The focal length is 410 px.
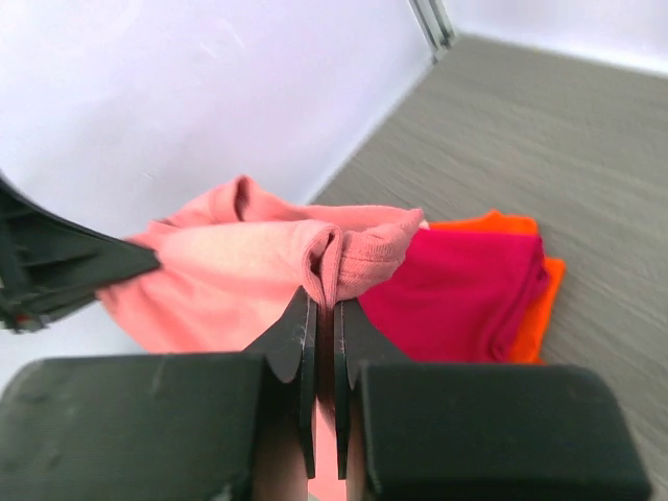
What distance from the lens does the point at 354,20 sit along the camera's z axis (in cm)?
54.3

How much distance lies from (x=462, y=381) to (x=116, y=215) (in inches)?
22.03

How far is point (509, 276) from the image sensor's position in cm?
36.8

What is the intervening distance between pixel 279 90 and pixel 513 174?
0.31 metres

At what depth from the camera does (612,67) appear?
422 mm

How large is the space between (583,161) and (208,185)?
0.45 meters

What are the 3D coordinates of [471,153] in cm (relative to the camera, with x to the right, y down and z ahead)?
(15.7, -11.1, 47.3)

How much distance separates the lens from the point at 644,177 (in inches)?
14.11

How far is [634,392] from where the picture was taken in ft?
0.97

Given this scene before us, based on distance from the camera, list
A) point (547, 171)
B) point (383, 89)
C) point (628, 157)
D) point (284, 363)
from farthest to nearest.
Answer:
point (383, 89), point (547, 171), point (628, 157), point (284, 363)

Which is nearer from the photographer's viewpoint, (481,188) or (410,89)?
(481,188)

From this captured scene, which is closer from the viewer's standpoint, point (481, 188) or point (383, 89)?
point (481, 188)

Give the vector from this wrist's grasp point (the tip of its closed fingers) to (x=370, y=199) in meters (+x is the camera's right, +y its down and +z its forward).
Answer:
(0.047, -0.083, 0.379)

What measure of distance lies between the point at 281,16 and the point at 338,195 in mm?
232

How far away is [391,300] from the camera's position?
1.360ft

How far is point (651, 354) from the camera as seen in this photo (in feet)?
0.99

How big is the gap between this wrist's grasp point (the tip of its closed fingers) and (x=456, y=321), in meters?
0.26

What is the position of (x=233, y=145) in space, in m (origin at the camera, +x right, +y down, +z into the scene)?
(-0.137, -0.140, 0.546)

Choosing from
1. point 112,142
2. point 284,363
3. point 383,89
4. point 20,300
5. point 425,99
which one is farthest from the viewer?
point 383,89

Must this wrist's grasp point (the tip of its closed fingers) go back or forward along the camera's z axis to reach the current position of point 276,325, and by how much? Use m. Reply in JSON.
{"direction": "back", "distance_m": 0.046}

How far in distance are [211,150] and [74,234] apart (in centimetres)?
28.6

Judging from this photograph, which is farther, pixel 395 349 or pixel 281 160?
pixel 281 160

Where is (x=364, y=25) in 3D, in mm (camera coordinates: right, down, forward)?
(40, -307, 556)

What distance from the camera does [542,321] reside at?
34.4cm

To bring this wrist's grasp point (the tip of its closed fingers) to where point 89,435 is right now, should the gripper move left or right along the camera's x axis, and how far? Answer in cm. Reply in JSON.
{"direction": "left", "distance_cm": 1.6}

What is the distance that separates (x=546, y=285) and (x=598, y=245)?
0.06m

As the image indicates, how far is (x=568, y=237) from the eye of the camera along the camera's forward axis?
1.220ft
